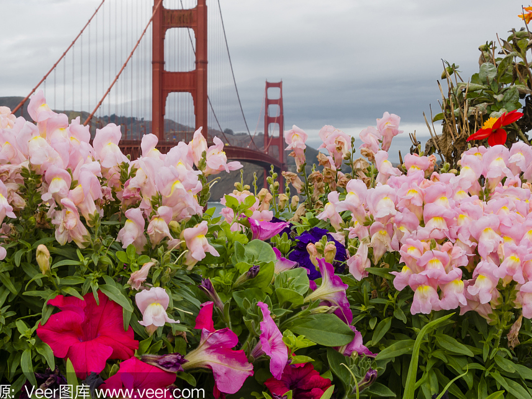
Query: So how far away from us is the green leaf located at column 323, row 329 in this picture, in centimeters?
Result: Looks like 64.1 centimetres.
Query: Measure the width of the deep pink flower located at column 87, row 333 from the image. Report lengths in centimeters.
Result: It's about 7.3 centimetres across.
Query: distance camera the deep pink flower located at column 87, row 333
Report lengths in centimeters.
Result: The depth is 58.1 centimetres.
